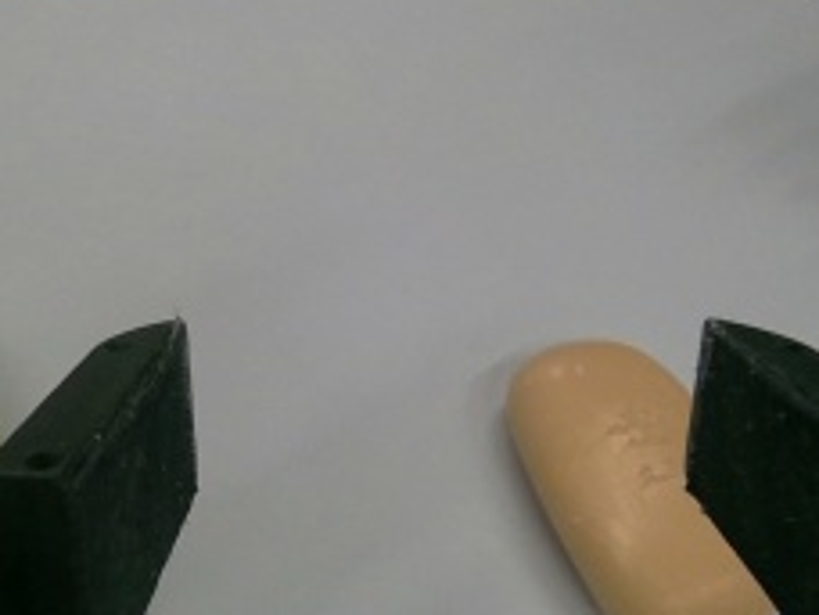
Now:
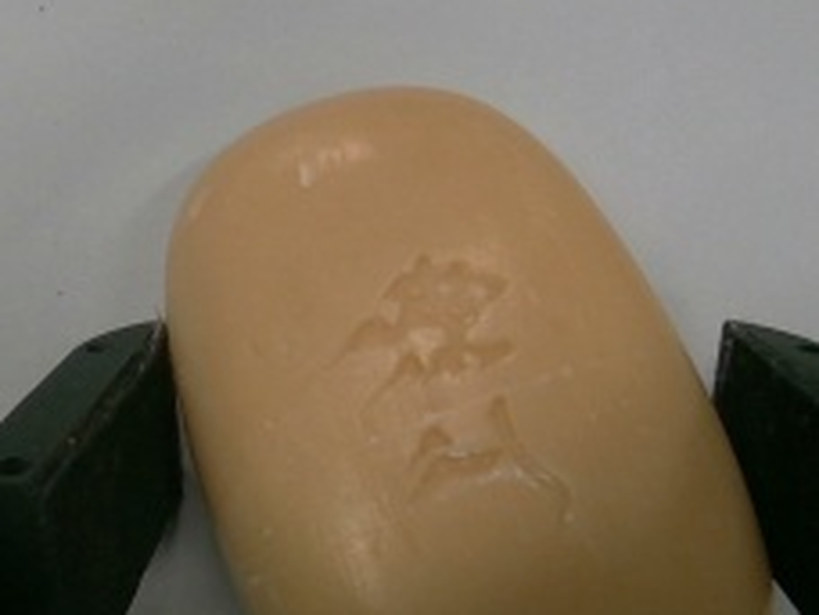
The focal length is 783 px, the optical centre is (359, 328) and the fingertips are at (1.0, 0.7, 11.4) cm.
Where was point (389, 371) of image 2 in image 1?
[624, 445]
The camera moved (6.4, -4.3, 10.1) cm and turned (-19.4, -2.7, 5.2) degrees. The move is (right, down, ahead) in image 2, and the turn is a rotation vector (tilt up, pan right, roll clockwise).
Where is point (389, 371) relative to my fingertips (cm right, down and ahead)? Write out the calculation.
Same point in image 1: (624, 445)
Lens distortion: small
Without the rotation = (624, 445) rotated by (19.4, 2.7, -5.2) degrees = (667, 150)
Disparity in x = 667 - 389 = 278 px
Pixels from centre = 667 - 359 = 308 px
Depth = (focal length * move right - pixels from centre * move ahead) / disparity = (783 * 6.4 - 308 * 10.1) / 278 = (5011.2 - 3110.8) / 278 = 1900.4 / 278 = 6.8 cm
Right of the camera = (x - centre x) * depth / focal length = (389 - 359) * 6.8 / 783 = 0.3 cm
Down from the camera = (y - centre y) * depth / focal length = (371 - 328) * 6.8 / 783 = 0.4 cm
From the fingertips = (right, down, depth) - fingertips = (0.3, 0.4, 6.8) - (1.0, 0.7, 11.4) = (-0.7, -0.3, -4.6) cm
Between the fingers? maybe
